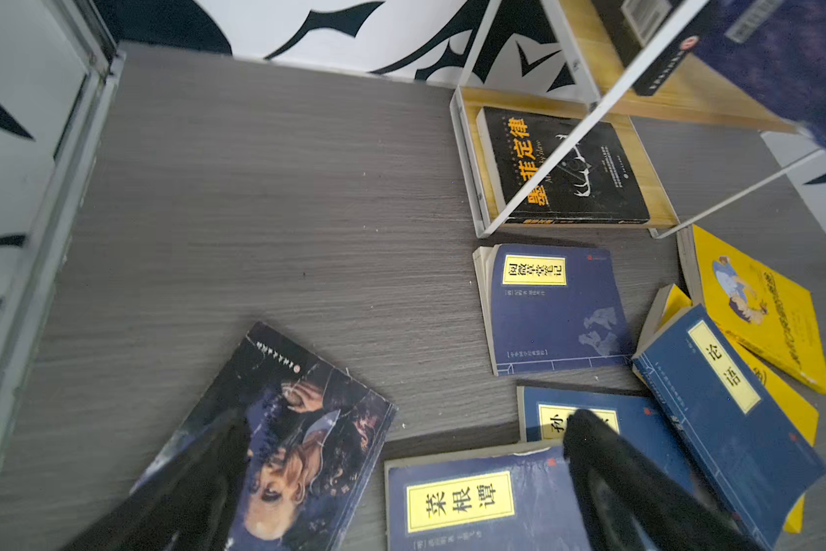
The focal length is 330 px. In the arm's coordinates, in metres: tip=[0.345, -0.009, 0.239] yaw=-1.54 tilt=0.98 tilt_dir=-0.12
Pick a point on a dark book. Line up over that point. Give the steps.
Dark book: at (319, 420)
Going straight down, the gripper lands at: (345, 434)
Error right in the picture ≈ -0.023 m
Error up in the picture ≈ 0.010 m
Picture right, in the arm's axes = (cos(yaw), sin(yaw)) = (cos(-1.54), sin(-1.54)) = (0.031, -1.000)
Picture up, in the arm's axes = (-sin(yaw), cos(yaw)) = (1.000, 0.031)
Move = error right × picture right + error up × picture up = -0.023 × (0.031, -1.000) + 0.010 × (1.000, 0.031) = (0.009, 0.023) m
New position = tip + move = (0.345, -0.009) + (0.009, 0.023) = (0.354, 0.014) m
Distance to move = √(0.009² + 0.023²) = 0.025 m
Lined up already (within 0.02 m)? 0.025 ≥ 0.02, so no
